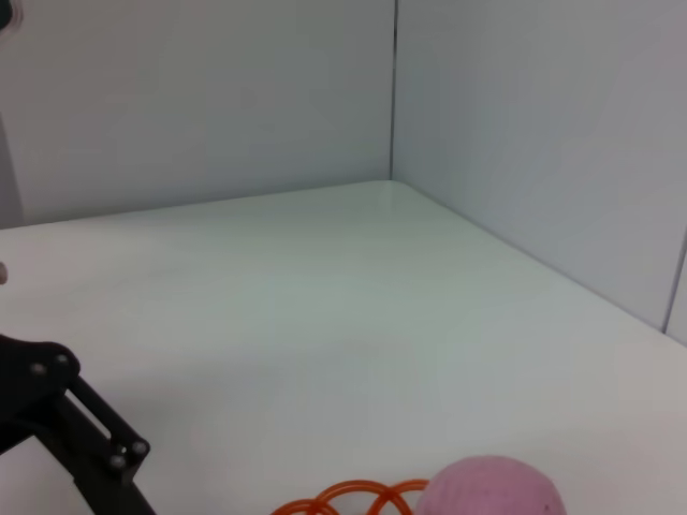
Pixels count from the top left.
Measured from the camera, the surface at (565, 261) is 555 millimetres away.
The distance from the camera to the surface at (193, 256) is 594 millimetres.
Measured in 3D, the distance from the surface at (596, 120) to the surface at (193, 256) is 358 millimetres.
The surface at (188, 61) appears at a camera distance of 659 millimetres.
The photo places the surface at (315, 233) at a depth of 649 millimetres.
